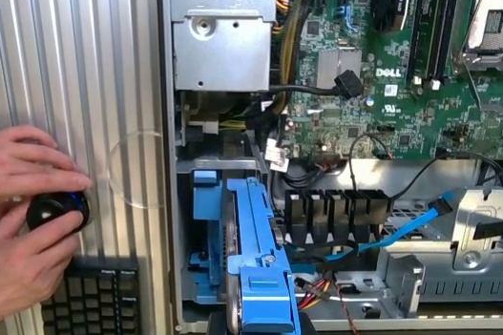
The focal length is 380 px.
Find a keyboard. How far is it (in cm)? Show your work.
Position in the image: (97, 317)
Opposite edges: (44, 328), (139, 322)
Size in pixels = sqrt((139 - 44)**2 + (328 - 322)**2) = 95 px
Actual size ~ 12.1 cm
Depth = focal length * actual size / size in pixels = 380 * 12.1 / 95 = 48.4 cm
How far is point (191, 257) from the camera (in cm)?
34.8
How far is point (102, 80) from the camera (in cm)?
41.5
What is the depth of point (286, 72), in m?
0.315
